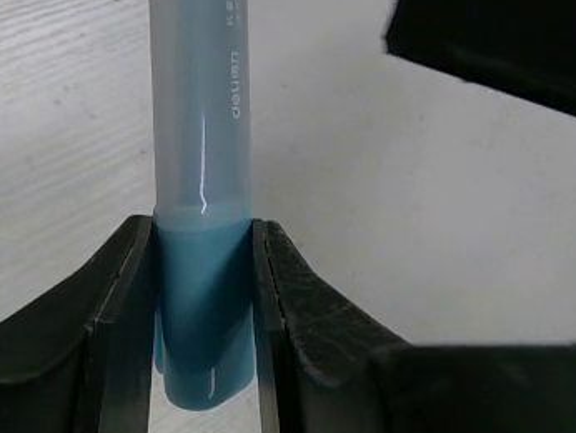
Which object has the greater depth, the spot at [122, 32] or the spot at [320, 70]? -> the spot at [320, 70]
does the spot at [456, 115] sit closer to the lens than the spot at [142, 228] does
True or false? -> false
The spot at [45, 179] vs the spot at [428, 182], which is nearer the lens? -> the spot at [45, 179]
